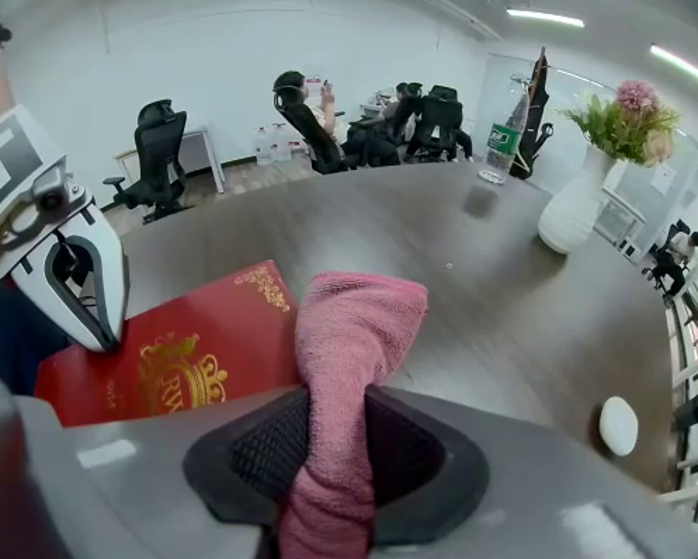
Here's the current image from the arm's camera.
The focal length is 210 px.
From the viewpoint of this photo, the spot at column 431, row 155 is 2.949 m away.
In terms of distance to the camera, between the spot at column 356, row 451 and the spot at column 318, row 305 the larger belongs to the spot at column 318, row 305.
Seen from the camera, the cloth at pixel column 350, row 332 lies at a depth of 0.104 m.
Looking through the camera, the book at pixel column 191, row 353 is about 0.117 m away.
The depth of the spot at column 243, row 284 is 0.157 m.
